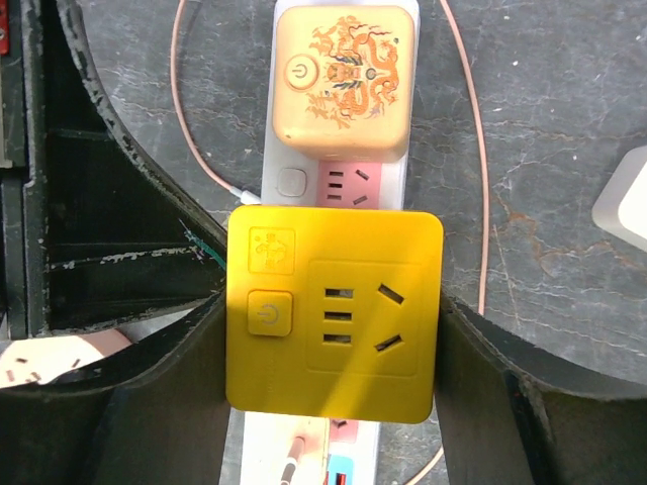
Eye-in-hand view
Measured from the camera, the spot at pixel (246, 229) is 119 mm away.
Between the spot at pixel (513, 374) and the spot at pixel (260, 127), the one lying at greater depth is the spot at pixel (260, 127).
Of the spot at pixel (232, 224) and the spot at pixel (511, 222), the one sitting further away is the spot at pixel (511, 222).
